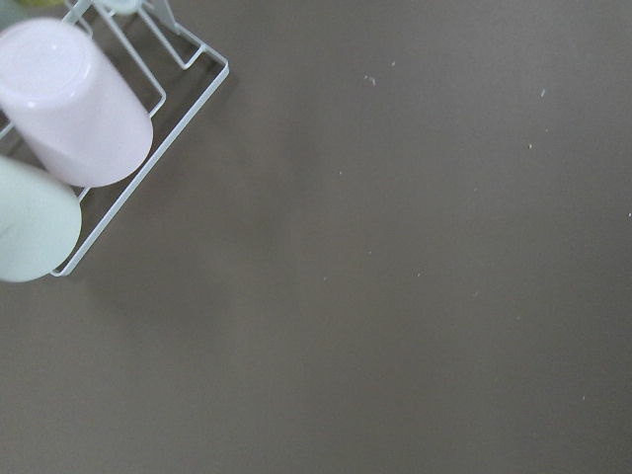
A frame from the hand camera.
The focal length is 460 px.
Input: Looking at this photo, what's the depth of pixel (435, 193)? Report lengths in inches. Digits only.
Output: 16.4
Input: Pixel (454, 154): less than 10 in from camera? (yes/no)
Output: no
Input: i need the depth for pixel (462, 290)
Report lengths in inches. Digits only.
Output: 16.2
